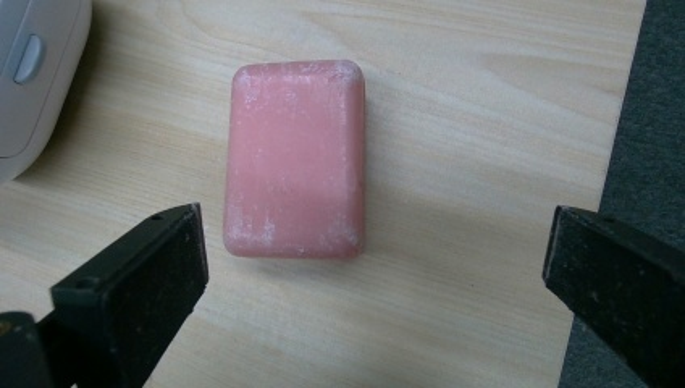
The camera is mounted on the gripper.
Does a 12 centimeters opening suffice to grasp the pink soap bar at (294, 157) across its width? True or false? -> true
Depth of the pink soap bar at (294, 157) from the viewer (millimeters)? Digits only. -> 130
